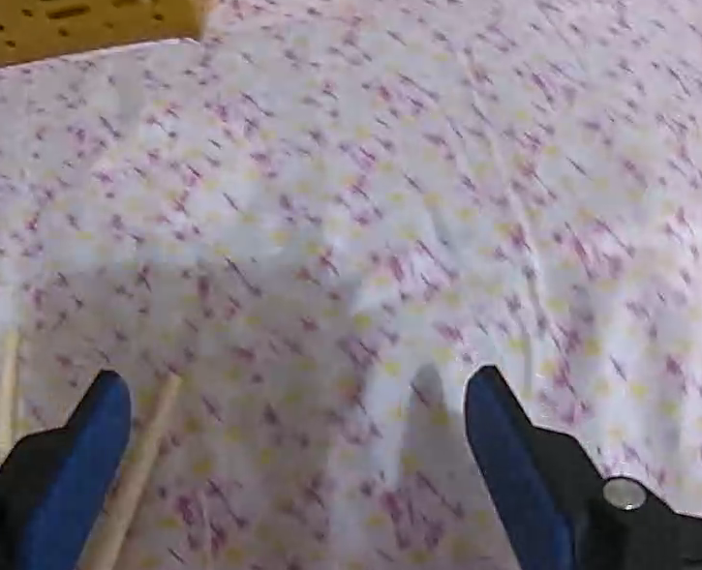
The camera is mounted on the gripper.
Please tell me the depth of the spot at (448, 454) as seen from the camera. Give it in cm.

14.6 cm

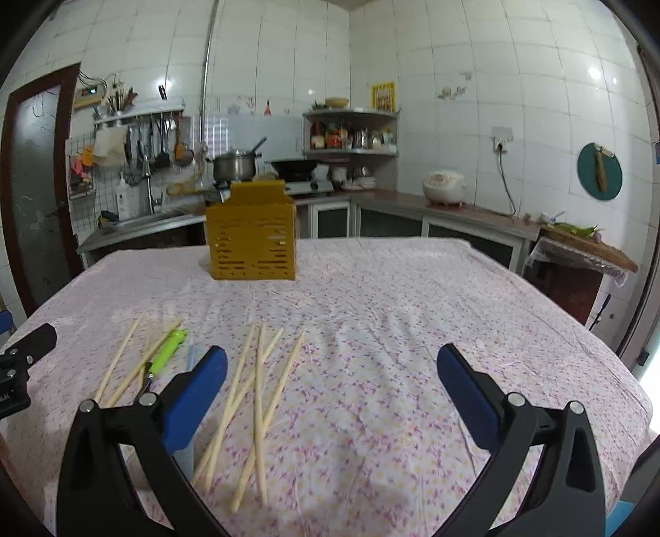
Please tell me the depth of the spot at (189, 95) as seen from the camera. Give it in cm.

113.6 cm

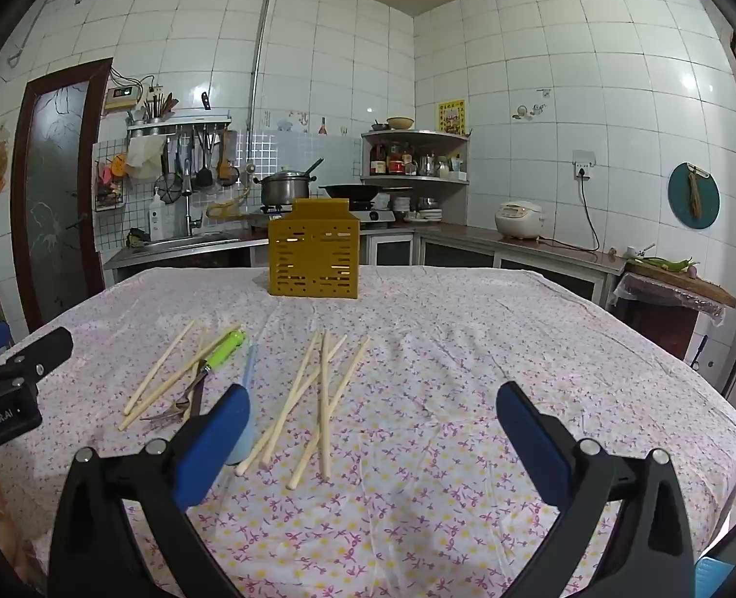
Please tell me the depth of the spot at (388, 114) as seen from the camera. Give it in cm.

197.2 cm

